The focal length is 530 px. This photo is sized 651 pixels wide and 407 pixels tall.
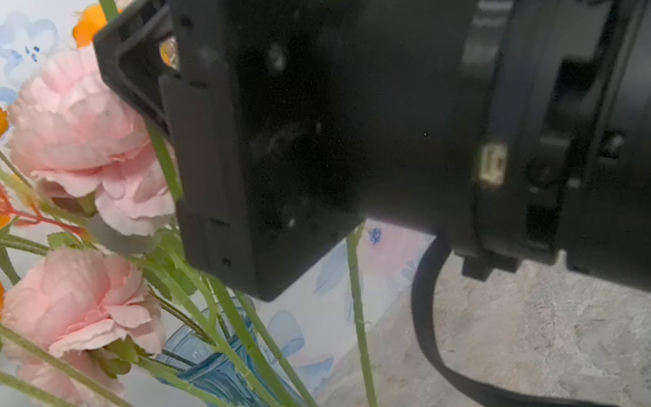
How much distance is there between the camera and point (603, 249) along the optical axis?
3.61 inches

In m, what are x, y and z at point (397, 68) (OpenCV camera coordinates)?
(0.014, -0.023, 0.108)

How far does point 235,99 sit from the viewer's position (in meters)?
0.103

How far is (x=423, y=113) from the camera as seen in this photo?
0.104m

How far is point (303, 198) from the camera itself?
121 millimetres

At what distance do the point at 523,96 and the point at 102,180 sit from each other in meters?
0.157

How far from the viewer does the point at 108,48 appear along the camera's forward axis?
17.3 centimetres

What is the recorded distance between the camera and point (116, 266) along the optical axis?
23.2 centimetres

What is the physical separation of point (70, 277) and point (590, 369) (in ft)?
1.513

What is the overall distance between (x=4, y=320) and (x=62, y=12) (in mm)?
454

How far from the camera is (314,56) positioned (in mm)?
118

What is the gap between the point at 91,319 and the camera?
0.708 ft

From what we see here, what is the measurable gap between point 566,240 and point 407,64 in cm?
4.3

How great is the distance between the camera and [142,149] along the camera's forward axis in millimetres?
199

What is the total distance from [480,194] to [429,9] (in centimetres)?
3.4

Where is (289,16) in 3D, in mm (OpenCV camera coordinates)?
(-7, -32, 111)

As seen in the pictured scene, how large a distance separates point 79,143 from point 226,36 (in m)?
0.114

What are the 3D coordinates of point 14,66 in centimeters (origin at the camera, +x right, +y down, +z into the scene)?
(-30.4, -11.9, 55.6)
